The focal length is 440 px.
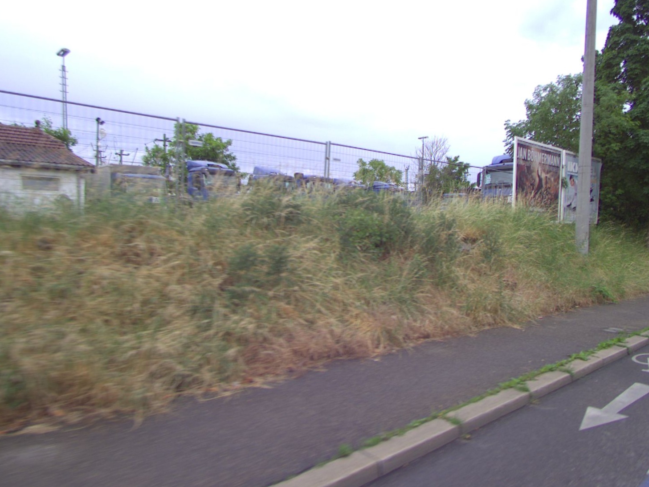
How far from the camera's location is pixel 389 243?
879cm

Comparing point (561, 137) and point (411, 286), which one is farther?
point (561, 137)

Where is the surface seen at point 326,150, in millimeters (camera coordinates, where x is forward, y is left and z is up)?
(10138, -48, 2038)

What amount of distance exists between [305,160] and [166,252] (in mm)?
3788

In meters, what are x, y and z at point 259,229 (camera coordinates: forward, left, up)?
(8.10, 1.20, 0.25)

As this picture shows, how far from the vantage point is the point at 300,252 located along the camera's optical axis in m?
7.12

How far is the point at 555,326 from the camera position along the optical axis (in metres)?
7.59

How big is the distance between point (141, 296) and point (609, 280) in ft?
38.2

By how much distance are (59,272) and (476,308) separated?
6.07m

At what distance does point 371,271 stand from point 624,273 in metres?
8.60

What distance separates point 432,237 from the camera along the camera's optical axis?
8.48 metres

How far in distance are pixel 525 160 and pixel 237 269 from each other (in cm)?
1295

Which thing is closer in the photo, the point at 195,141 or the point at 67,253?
the point at 67,253

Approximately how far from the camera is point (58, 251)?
5032 millimetres

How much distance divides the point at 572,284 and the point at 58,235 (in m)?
10.1

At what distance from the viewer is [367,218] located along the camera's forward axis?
8238 millimetres

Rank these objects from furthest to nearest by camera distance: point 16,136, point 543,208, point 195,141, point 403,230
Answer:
point 16,136 > point 543,208 > point 403,230 > point 195,141

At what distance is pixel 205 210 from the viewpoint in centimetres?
678

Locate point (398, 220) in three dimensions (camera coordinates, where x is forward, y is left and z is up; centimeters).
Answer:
(911, -152, 45)

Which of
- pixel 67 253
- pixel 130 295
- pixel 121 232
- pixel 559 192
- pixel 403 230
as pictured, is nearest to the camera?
pixel 130 295

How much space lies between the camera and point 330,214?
906cm

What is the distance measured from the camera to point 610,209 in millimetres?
20320

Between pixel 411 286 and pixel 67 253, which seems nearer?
pixel 67 253
